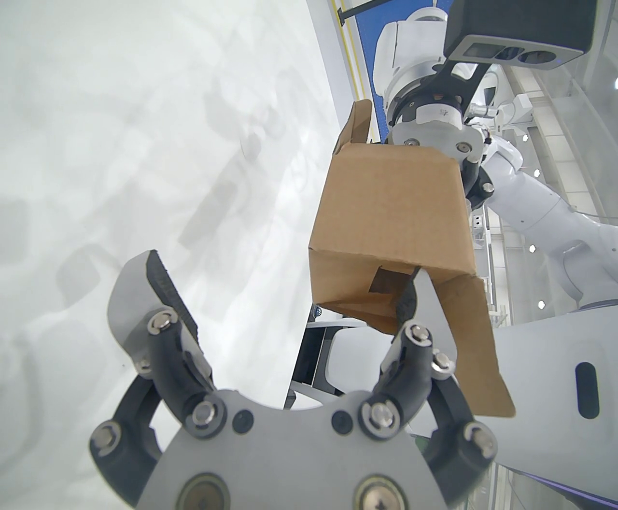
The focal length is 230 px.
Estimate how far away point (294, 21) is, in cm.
34.6
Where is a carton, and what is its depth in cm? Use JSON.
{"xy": [393, 213], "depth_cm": 12.5}
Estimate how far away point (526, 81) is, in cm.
381.5
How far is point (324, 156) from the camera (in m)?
0.481
